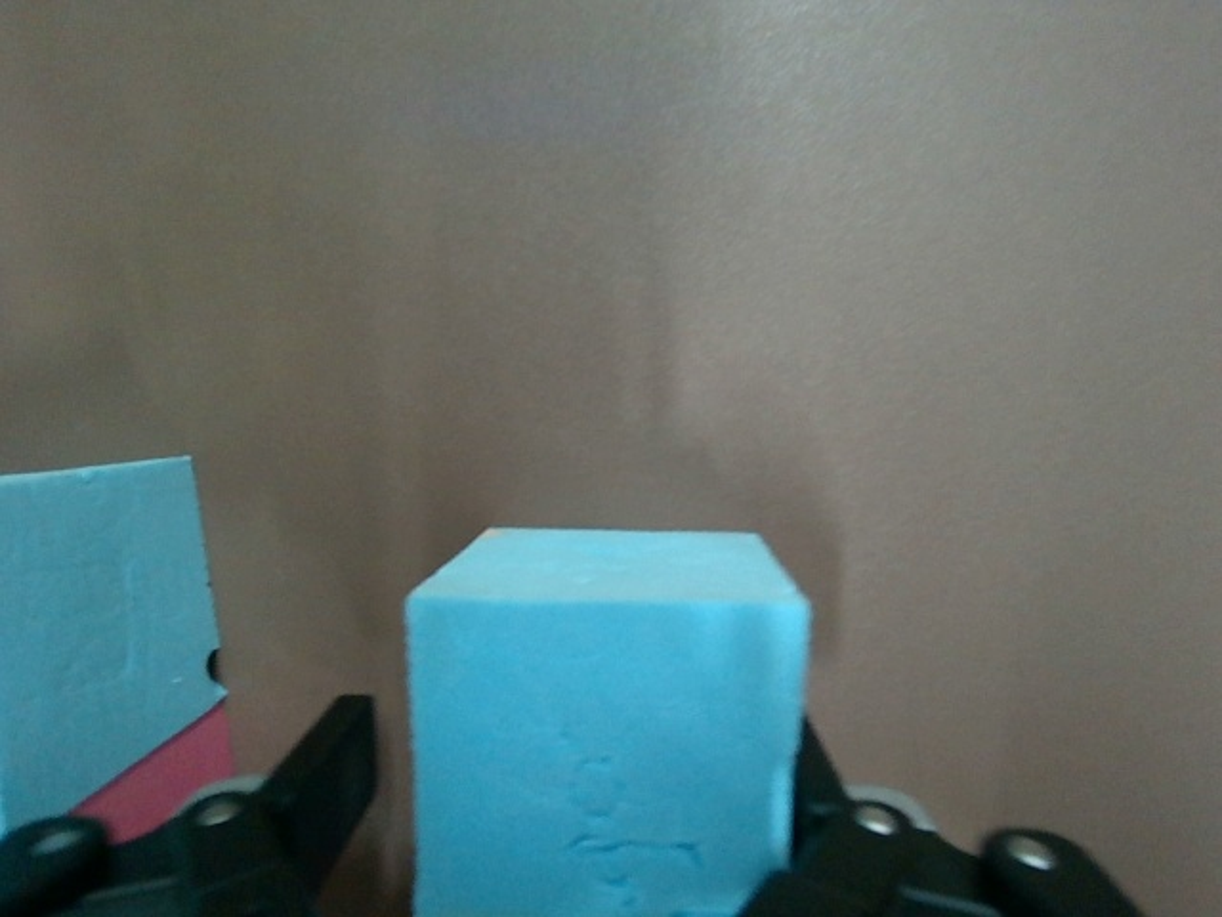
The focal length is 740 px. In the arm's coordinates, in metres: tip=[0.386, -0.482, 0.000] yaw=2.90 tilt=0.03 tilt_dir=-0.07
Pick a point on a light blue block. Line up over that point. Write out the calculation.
Light blue block: at (608, 679)
Going straight down, the gripper lands at: (570, 746)
Offset right in the picture ≈ 0.012 m
Offset up in the picture ≈ 0.037 m
Picture right, in the arm's axes = (cos(yaw), sin(yaw)) = (cos(2.90), sin(2.90)) = (-0.971, 0.239)
Picture up, in the arm's axes = (-sin(yaw), cos(yaw)) = (-0.239, -0.971)
Move = offset right × picture right + offset up × picture up = 0.012 × (-0.971, 0.239) + 0.037 × (-0.239, -0.971) = (-0.020, -0.033) m
New position = tip + move = (0.386, -0.482) + (-0.020, -0.033) = (0.366, -0.515) m
Distance to move = √((-0.020)² + (-0.033)²) = 0.039 m
Already lined up (within 0.02 m)? 0.039 ≥ 0.02, so no
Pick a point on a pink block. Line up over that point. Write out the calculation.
Pink block: at (149, 791)
Going straight down, the gripper lands at: (570, 746)
Offset right in the picture ≈ -0.084 m
Offset up in the picture ≈ -0.001 m
Picture right, in the arm's axes = (cos(yaw), sin(yaw)) = (cos(2.90), sin(2.90)) = (-0.971, 0.239)
Picture up, in the arm's axes = (-sin(yaw), cos(yaw)) = (-0.239, -0.971)
Move = offset right × picture right + offset up × picture up = -0.084 × (-0.971, 0.239) + (-0.001) × (-0.239, -0.971) = (0.082, -0.019) m
New position = tip + move = (0.386, -0.482) + (0.082, -0.019) = (0.468, -0.501) m
Distance to move = √(0.082² + (-0.019)²) = 0.084 m
Already lined up (within 0.02 m)? 0.084 ≥ 0.02, so no
